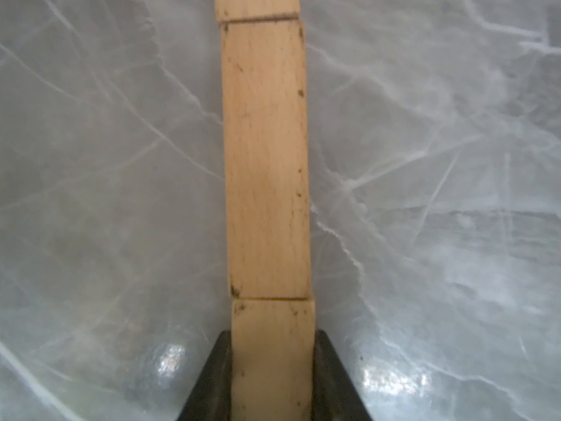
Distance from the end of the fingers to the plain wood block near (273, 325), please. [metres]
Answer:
Roughly 0.018 m
